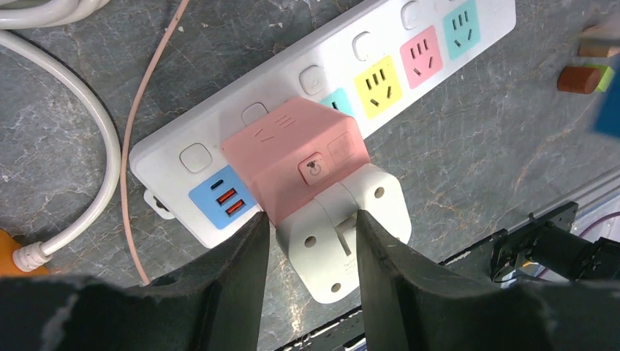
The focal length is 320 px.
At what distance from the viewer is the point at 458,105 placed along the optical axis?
309 millimetres

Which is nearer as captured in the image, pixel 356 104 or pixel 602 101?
pixel 356 104

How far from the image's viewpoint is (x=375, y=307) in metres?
0.10

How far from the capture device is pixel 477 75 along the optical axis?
1.002 feet

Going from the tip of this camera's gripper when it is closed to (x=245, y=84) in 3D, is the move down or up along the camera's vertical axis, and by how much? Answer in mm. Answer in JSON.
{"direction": "up", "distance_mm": 71}

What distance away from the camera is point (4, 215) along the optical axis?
0.17 metres

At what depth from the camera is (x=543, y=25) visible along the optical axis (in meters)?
0.33

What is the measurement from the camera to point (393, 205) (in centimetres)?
15.6

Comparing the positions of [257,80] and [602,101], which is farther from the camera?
[602,101]

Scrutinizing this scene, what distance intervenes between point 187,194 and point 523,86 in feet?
1.19

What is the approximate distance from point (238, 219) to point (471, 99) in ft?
0.84

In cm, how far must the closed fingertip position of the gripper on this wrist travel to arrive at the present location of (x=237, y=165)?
4.2

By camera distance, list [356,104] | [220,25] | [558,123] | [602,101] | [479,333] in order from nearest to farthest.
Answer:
[479,333]
[220,25]
[356,104]
[558,123]
[602,101]

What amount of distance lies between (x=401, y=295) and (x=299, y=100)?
0.14 m

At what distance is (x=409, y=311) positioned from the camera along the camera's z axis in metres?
0.07

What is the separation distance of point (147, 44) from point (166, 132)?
5.1 centimetres

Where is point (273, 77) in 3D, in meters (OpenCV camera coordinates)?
(-0.024, -0.058, 0.184)

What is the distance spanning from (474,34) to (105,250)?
12.02 inches

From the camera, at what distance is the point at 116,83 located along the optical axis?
0.568 ft

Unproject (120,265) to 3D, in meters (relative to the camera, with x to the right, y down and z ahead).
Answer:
(-0.131, 0.060, 0.210)

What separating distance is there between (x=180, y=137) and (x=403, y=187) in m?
0.22

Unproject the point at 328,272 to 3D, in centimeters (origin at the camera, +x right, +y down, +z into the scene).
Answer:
(0.6, 4.6, 15.1)

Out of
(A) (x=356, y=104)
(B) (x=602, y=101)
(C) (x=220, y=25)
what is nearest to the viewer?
(C) (x=220, y=25)

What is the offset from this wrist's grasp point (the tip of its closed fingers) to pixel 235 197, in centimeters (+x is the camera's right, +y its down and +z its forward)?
(-4.8, -0.5, 4.8)

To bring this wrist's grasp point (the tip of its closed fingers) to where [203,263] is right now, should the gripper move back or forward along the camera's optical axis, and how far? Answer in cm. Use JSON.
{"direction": "back", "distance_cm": 6.3}

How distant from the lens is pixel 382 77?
0.22 meters

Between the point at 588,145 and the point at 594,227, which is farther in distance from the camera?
the point at 594,227
